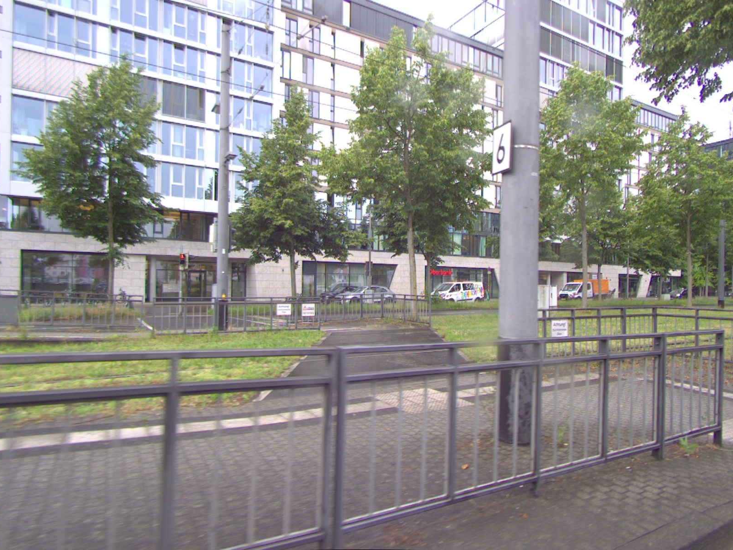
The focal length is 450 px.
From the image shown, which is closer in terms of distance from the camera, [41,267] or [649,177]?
[649,177]

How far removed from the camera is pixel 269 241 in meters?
26.8

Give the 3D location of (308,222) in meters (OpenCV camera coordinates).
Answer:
(-3.71, -3.18, 28.75)

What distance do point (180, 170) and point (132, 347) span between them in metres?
28.9

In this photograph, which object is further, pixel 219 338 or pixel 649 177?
pixel 649 177

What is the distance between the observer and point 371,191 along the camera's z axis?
1907cm

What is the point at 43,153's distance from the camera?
19.5 meters

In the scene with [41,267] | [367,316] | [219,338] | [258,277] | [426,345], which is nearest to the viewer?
[426,345]

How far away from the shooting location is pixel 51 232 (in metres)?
31.8

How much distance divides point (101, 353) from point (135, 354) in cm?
78

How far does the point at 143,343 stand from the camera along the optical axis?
9.05m

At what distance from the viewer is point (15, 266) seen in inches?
1212

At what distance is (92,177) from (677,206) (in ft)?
104

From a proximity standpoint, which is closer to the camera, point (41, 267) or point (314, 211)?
point (314, 211)

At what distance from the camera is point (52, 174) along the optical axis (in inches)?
839

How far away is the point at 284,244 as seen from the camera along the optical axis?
27288 millimetres

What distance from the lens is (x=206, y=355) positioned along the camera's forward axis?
306 inches

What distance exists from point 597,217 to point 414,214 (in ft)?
97.9

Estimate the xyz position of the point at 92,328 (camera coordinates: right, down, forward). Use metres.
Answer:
(-7.20, 1.36, 11.82)

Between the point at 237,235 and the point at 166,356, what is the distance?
20833mm

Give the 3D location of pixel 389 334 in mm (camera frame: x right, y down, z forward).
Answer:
(558, 1395, 11035)

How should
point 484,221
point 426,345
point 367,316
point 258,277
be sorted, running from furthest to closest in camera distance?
point 484,221, point 258,277, point 367,316, point 426,345

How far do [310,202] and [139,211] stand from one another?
30.9ft
